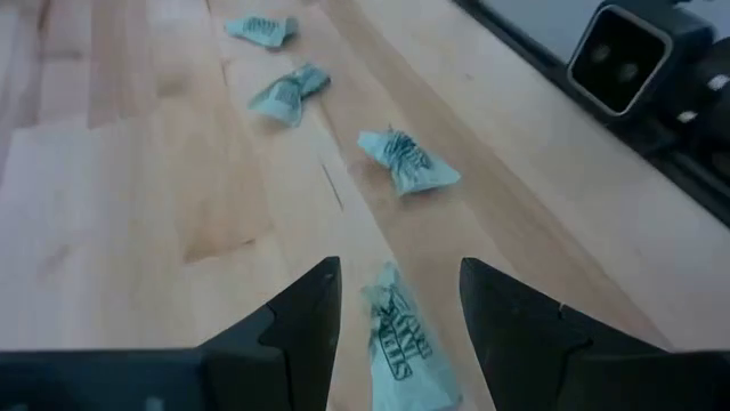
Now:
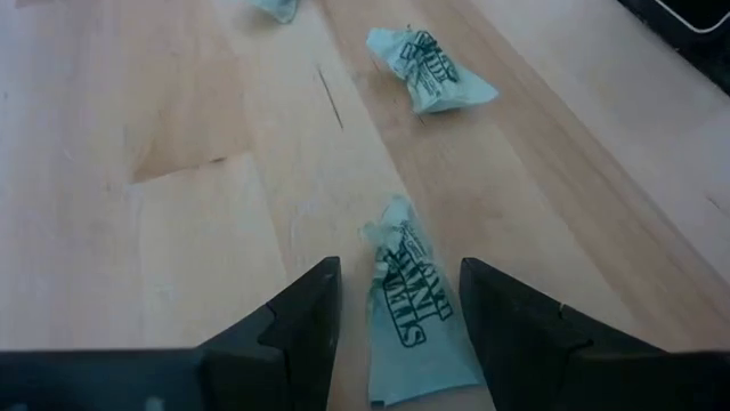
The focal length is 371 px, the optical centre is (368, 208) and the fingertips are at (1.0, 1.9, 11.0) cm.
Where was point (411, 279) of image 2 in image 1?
[399, 328]
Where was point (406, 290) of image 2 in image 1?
[395, 337]
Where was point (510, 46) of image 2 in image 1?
[472, 133]
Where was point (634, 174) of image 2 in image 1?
[575, 232]
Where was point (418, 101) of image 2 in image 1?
[400, 185]
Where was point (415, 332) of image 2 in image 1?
[404, 368]
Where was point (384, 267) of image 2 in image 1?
[379, 320]
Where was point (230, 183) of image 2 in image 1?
[260, 261]
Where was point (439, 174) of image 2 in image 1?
[419, 242]
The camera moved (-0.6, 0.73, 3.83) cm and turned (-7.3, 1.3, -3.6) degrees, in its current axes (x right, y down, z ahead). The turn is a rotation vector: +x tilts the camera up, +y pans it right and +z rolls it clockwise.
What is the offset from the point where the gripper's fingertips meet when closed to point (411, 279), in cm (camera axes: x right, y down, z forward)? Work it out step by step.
Same point in image 1: (399, 328)
Lens distortion: small
Without the rotation = (399, 328) rotated by (7.3, -1.3, 3.6) degrees = (384, 279)
Parallax in x = 384 - 411 = -27 px
Pixels from centre = 384 - 368 = 16 px
Depth = (focal length · move right - pixels from centre · move ahead) / parallax = (371 · (-0.6) - 16 · 3.83) / (-27) = (-222.6 - 61.28) / (-27) = -283.88 / (-27) = 10.5 cm
Right of the camera = (x - centre x) · depth / focal length = (411 - 368) · 10.5 / 371 = 1.2 cm
Down from the camera = (y - centre y) · depth / focal length = (279 - 208) · 10.5 / 371 = 2.0 cm
Offset = (right, down, depth) - fingertips = (1.2, 2.0, 10.5) - (1.0, 1.9, 11.0) = (0.2, 0.1, -0.5) cm
Between the fingers? yes
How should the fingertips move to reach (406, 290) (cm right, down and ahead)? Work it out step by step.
Same point in image 1: (395, 337)
Lens distortion: small
Without the rotation = (395, 337) rotated by (7.3, -1.3, 3.6) degrees = (379, 287)
Parallax in x = 379 - 406 = -27 px
Pixels from centre = 379 - 368 = 11 px
Depth = (focal length · move right - pixels from centre · move ahead) / parallax = (371 · (-0.6) - 11 · 3.83) / (-27) = (-222.6 - 42.13) / (-27) = -264.73 / (-27) = 9.8 cm
Right of the camera = (x - centre x) · depth / focal length = (406 - 368) · 9.8 / 371 = 1.0 cm
Down from the camera = (y - centre y) · depth / focal length = (290 - 208) · 9.8 / 371 = 2.2 cm
Offset = (right, down, depth) - fingertips = (1.0, 2.2, 9.8) - (1.0, 1.9, 11.0) = (0.0, 0.3, -1.2) cm
Between the fingers? yes
